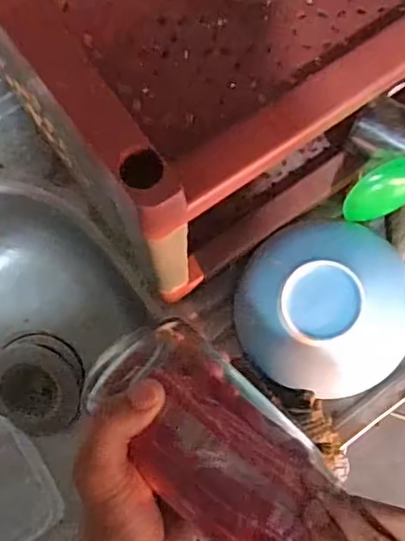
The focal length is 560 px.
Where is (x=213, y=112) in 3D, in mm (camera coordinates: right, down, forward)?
(8, -101, 377)

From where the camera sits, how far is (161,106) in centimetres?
37.6

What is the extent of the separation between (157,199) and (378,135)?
0.29 metres

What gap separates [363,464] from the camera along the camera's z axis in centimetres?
131.8

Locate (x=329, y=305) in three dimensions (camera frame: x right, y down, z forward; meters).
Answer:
(0.109, 0.031, 0.465)

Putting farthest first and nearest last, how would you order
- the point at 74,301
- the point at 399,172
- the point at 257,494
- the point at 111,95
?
the point at 74,301
the point at 399,172
the point at 111,95
the point at 257,494

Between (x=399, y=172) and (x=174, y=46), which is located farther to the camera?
(x=399, y=172)

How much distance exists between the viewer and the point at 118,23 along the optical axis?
1.272 ft

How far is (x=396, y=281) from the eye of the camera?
0.51m

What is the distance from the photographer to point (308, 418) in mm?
496

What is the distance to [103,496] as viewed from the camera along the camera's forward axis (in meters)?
0.26

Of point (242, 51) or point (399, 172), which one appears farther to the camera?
point (399, 172)

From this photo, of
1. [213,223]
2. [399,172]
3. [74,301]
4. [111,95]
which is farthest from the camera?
[74,301]

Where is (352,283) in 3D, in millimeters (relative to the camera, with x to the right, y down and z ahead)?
(127, 12, 462)

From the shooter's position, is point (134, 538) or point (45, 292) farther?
point (45, 292)

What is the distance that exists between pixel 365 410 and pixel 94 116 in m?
0.36

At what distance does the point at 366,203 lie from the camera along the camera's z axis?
515 mm

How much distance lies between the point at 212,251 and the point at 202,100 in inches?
8.21

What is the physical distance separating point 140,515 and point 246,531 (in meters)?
0.06

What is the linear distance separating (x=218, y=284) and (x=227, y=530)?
0.33 metres

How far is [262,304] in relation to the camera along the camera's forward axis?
53.0cm

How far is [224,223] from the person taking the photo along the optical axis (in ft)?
1.88

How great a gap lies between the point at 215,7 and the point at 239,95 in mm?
64
